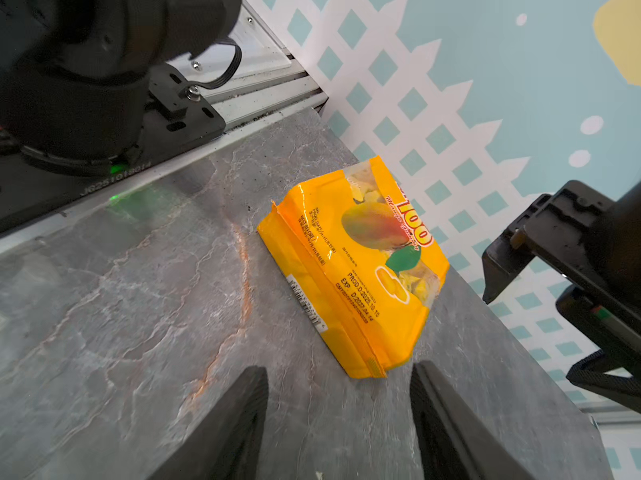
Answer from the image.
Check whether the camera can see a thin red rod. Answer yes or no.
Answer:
No
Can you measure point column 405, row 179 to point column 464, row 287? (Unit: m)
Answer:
0.183 metres
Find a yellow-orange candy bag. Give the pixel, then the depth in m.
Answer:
column 351, row 266, 0.187 metres
